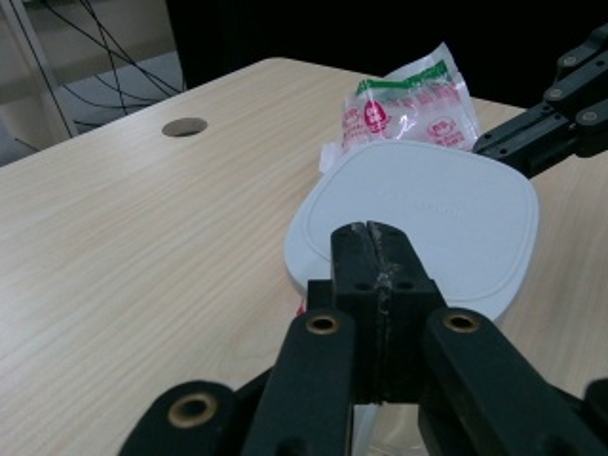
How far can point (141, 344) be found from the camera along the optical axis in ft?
0.792

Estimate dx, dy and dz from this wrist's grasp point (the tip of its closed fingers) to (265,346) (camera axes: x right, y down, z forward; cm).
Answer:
(-3.9, 6.0, 12.2)

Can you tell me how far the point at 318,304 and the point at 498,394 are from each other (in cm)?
4.1

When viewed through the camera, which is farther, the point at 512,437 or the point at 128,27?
the point at 128,27

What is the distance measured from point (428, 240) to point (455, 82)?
0.780ft

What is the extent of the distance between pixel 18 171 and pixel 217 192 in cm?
19.9

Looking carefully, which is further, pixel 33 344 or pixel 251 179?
pixel 251 179

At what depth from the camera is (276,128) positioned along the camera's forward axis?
1.489 feet

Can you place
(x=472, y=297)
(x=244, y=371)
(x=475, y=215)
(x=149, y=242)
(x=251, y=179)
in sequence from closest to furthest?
(x=472, y=297) < (x=475, y=215) < (x=244, y=371) < (x=149, y=242) < (x=251, y=179)

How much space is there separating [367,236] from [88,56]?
5.455ft

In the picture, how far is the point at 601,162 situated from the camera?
371mm

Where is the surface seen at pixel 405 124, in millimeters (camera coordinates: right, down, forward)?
(75, -76, 299)

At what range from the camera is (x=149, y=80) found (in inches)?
65.40

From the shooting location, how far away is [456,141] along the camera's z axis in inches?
11.43

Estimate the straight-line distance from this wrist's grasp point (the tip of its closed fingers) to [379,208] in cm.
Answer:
2.5

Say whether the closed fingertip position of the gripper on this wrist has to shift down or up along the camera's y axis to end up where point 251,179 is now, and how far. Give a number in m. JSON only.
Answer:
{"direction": "up", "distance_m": 0.051}

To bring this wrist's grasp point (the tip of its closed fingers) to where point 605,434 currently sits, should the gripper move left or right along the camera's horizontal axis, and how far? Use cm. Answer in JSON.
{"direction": "right", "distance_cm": 2.2}

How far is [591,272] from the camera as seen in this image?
0.868 ft

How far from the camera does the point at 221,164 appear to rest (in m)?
0.397

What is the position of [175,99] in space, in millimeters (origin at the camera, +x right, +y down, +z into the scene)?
(-160, -161, 528)

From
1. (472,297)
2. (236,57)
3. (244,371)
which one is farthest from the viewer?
(236,57)

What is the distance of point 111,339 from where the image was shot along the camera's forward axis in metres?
0.246

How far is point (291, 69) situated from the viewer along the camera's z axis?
23.88 inches

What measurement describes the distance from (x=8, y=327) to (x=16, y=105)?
5.266ft

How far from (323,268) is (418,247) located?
0.094 feet

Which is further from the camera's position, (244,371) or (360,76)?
(360,76)

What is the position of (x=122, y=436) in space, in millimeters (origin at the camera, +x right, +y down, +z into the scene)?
(-86, 99, 202)
